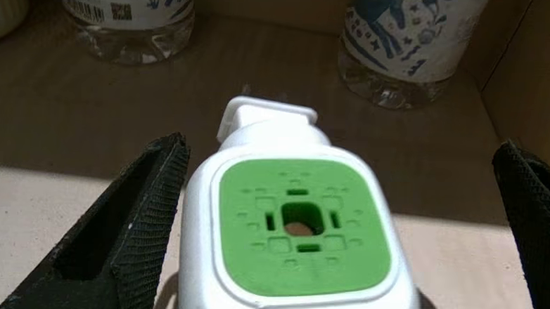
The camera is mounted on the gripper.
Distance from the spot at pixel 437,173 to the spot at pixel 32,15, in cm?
25
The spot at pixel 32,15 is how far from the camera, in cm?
28
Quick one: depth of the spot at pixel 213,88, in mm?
250
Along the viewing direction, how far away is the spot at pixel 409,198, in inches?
8
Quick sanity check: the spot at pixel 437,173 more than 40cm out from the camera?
nope
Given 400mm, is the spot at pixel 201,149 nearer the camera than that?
yep
